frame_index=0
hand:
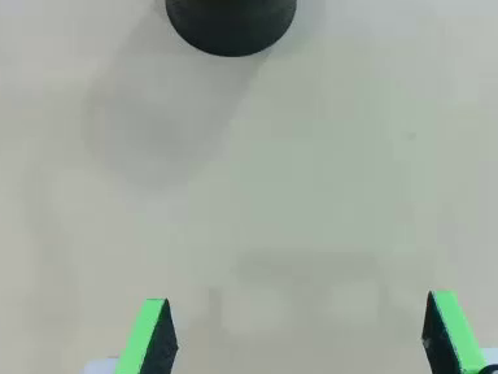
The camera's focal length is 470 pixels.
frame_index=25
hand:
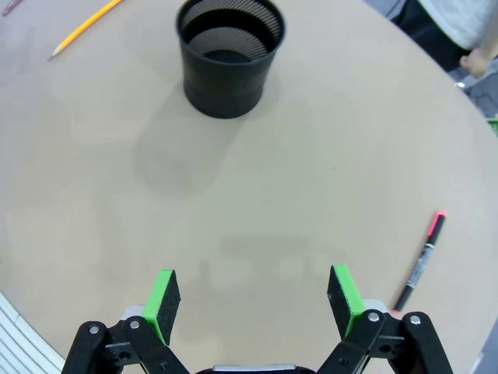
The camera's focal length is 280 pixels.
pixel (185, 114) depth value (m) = 0.268
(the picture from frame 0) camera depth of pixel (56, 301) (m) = 0.254
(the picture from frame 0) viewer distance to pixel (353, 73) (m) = 0.280
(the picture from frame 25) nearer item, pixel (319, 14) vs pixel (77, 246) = pixel (77, 246)
